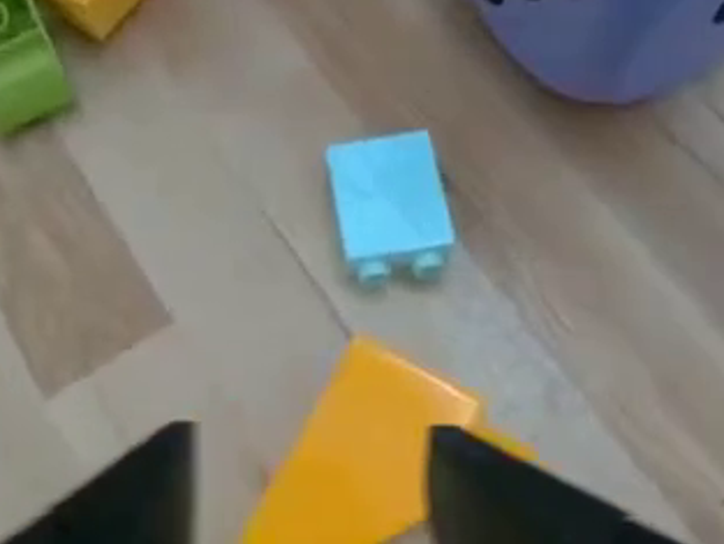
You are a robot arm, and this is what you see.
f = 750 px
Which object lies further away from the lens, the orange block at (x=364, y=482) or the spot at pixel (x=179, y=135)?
the spot at pixel (x=179, y=135)

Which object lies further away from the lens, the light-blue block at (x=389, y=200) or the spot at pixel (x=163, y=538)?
the light-blue block at (x=389, y=200)

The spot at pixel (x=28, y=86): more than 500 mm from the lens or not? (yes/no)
no

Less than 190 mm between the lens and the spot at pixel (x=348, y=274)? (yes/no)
no

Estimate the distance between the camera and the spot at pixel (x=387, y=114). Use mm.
259 mm

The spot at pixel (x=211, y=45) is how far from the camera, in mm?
268 mm

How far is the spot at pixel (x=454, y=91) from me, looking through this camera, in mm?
263 mm

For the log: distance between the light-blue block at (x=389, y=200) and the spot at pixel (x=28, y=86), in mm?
124 mm

